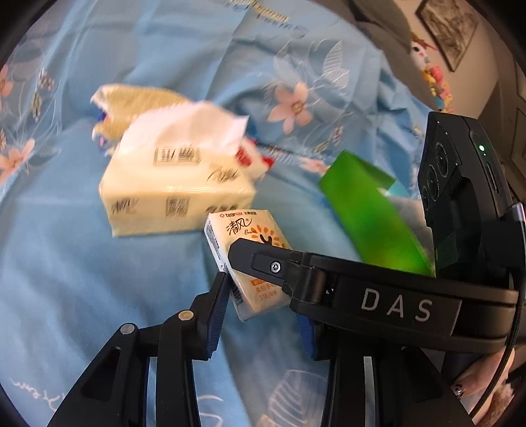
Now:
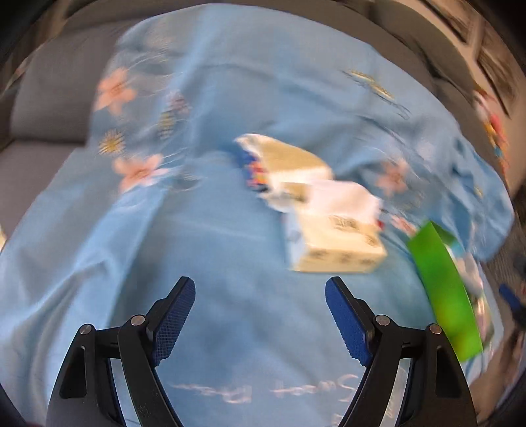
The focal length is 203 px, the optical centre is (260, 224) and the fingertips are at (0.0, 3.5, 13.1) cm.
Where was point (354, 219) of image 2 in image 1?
[193, 147]
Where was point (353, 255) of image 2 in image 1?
[184, 199]
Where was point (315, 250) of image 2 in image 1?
[113, 199]
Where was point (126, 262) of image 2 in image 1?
out of view
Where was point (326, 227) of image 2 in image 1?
[142, 164]
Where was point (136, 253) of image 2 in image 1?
out of view
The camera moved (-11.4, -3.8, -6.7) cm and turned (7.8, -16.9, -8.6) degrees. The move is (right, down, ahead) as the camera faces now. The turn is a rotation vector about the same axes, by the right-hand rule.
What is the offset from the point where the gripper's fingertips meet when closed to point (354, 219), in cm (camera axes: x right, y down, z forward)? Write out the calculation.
Match in image 1: (193, 147)
Lens distortion: too large to triangulate
Estimated depth ≈ 23.7 cm
Right of the camera ≈ 11.8 cm
Down from the camera ≈ -0.7 cm
Offset = (right, down, depth) − fingertips = (11.8, -0.7, 23.7) − (0.0, 3.5, 13.1) = (11.8, -4.2, 10.6) cm
Would the fingertips close on that exact spot? no
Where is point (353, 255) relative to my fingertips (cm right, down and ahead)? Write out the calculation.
Match in image 1: (184, 199)
Lens distortion: too large to triangulate
Estimated depth ≈ 21.4 cm
Right of the camera ≈ 10.6 cm
Down from the camera ≈ 3.5 cm
Offset = (right, down, depth) − fingertips = (10.6, 3.5, 21.4) − (0.0, 3.5, 13.1) = (10.6, 0.0, 8.3) cm
Would the fingertips close on that exact spot? no
